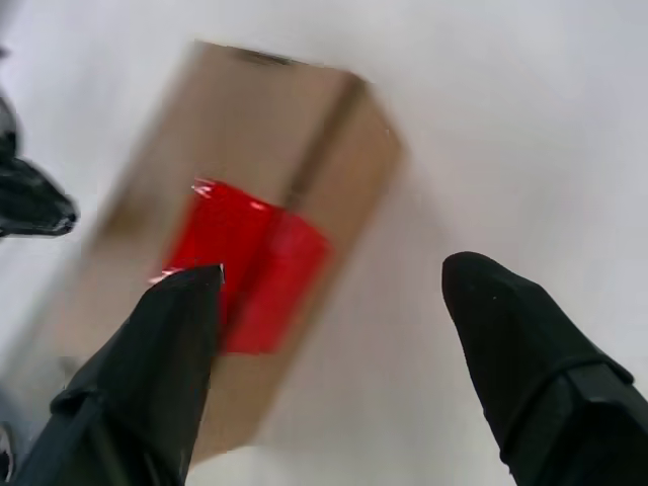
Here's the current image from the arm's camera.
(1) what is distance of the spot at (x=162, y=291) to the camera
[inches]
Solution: 3.0
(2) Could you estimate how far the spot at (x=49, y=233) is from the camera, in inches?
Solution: 6.3
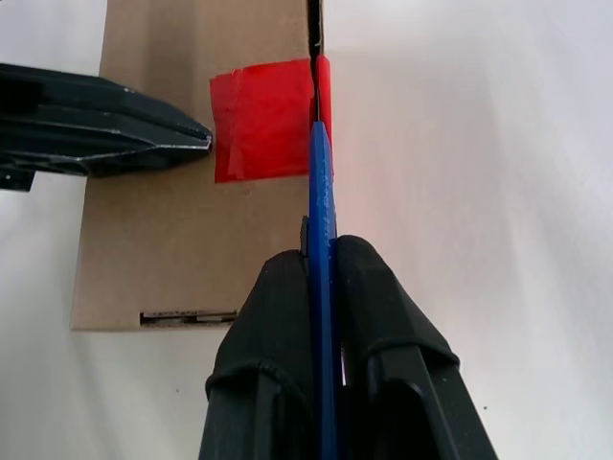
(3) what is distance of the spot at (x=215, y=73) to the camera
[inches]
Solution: 5.5
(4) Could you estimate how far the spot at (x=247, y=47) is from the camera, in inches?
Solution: 5.5
